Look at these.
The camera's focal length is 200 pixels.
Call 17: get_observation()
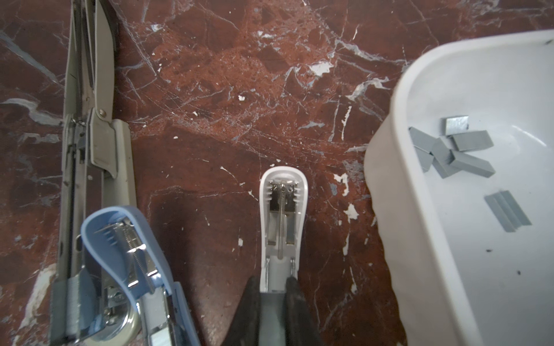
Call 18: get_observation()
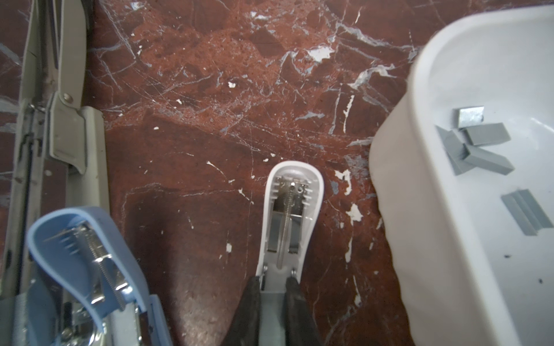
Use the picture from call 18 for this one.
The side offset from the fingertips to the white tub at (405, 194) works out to 6 cm to the right.
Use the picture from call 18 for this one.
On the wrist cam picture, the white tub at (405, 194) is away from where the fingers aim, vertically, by 4 cm up.
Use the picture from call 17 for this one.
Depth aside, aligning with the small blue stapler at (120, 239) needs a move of 9 cm to the left and 0 cm up.
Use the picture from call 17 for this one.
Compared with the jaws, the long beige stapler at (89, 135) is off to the left.
